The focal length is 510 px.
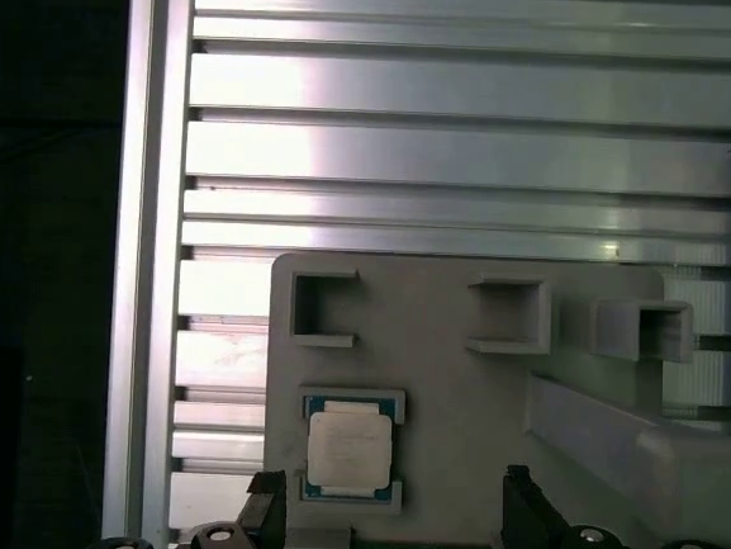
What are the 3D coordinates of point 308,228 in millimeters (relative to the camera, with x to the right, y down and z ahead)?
(-32, -26, 287)

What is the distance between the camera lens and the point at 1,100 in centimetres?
112.5

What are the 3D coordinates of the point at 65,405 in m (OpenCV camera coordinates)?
(-0.662, 0.288, 1.088)

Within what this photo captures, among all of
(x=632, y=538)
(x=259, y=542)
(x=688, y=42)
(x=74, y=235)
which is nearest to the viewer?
(x=259, y=542)

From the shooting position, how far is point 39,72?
112.5cm

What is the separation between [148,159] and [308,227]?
0.100m

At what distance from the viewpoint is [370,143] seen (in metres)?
0.289

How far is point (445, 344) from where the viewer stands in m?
0.276

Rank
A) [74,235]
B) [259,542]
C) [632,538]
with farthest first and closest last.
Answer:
[74,235] → [632,538] → [259,542]

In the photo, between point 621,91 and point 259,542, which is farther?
point 621,91

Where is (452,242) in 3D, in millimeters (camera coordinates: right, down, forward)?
(49, -18, 286)

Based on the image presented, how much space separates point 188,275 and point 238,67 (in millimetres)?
123

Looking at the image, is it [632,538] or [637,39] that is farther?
[637,39]

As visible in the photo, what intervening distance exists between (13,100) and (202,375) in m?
1.182

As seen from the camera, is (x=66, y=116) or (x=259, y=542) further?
(x=66, y=116)

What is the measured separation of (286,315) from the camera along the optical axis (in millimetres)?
276

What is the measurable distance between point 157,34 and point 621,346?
305 millimetres

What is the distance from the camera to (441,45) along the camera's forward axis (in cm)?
29.2

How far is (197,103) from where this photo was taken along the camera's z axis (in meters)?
0.291

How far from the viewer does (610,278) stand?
11.01 inches

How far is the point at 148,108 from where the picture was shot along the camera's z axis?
28.9 centimetres

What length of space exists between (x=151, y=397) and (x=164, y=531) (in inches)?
2.98

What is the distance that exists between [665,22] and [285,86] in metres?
0.223
